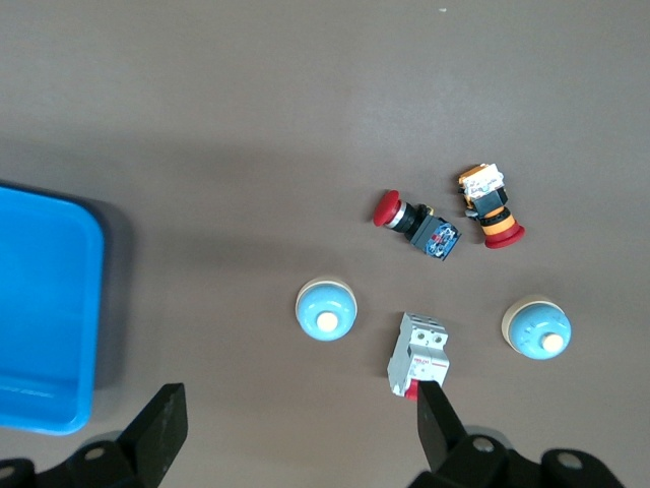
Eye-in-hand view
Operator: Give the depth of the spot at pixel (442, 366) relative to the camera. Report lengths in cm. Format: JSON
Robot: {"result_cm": 36.8}
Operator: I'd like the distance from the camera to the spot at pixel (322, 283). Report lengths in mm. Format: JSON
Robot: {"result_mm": 401}
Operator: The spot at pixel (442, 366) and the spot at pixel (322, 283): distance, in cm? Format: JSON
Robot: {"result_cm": 14.0}
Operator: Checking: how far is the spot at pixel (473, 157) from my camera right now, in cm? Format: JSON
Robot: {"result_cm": 37.9}
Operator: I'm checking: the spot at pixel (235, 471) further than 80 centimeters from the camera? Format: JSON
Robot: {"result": false}
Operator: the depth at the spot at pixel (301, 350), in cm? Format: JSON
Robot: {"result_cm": 43.5}
